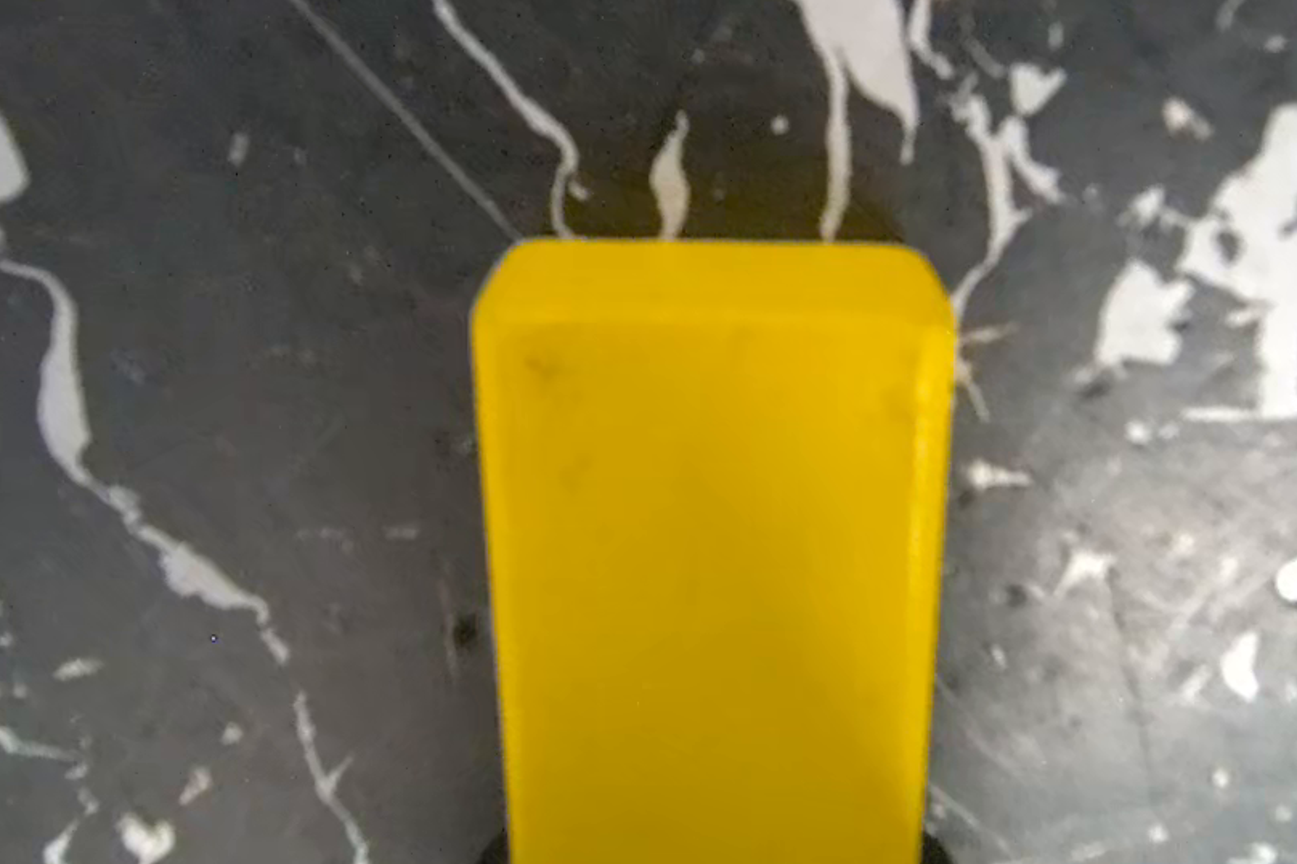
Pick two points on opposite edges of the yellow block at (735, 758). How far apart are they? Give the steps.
Physical span ≈ 2.8 cm
Edge pixels: (504, 758), (925, 758)
Span in pixels = 925 - 504 = 421 px
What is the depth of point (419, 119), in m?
0.07
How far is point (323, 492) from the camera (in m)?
0.08
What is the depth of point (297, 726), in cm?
9.1
